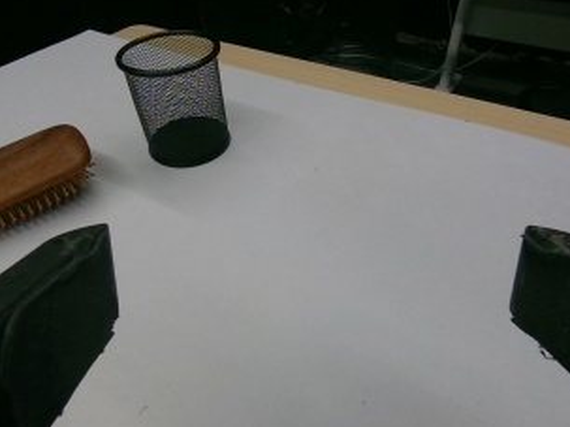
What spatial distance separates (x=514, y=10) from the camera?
1.396 m

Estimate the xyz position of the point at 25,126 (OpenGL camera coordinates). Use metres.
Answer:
(-0.293, 0.098, -0.452)

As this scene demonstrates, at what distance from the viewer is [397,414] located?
22.5cm

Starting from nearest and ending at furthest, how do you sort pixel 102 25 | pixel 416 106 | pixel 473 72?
pixel 416 106, pixel 102 25, pixel 473 72

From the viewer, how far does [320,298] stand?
11.01 inches

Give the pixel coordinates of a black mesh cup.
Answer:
(174, 100)

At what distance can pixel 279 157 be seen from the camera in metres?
0.393

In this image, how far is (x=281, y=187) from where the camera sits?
362 mm

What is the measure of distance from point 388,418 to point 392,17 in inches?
74.86

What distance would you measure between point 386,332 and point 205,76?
0.804ft

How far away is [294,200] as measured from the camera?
13.76 inches

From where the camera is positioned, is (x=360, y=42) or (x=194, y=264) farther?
(x=360, y=42)

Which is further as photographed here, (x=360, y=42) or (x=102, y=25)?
(x=360, y=42)

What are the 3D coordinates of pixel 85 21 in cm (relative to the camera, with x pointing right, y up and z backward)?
(-72.7, 70.1, -146.2)

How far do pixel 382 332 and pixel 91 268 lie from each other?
0.724 feet

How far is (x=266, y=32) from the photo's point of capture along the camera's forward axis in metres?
1.676

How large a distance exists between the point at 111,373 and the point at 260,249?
0.426 ft

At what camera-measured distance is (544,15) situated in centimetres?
136.2
